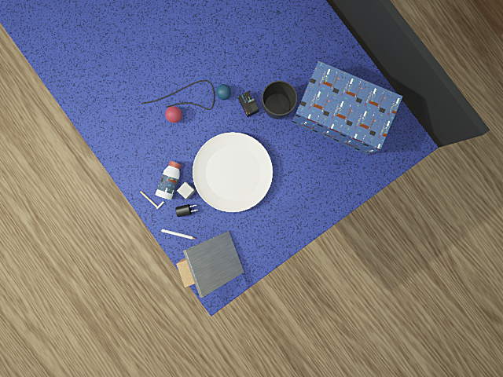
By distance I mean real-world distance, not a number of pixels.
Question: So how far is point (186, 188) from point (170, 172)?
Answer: 2 inches

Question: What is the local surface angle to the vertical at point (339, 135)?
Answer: 1 deg

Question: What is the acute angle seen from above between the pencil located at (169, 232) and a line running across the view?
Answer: 14 deg

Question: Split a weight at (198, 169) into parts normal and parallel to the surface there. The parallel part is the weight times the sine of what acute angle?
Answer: 34 deg

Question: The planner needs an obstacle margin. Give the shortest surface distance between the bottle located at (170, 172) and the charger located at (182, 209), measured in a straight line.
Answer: 1 inch

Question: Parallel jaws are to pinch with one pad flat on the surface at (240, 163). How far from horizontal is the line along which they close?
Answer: 90 deg

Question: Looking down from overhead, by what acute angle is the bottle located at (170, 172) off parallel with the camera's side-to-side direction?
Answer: 71 deg

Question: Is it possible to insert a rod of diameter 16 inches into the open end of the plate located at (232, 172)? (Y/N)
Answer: N

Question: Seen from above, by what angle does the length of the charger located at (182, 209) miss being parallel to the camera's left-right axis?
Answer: 13 deg

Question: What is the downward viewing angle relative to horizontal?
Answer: 88 deg

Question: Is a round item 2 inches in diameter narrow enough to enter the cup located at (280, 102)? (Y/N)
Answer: Y

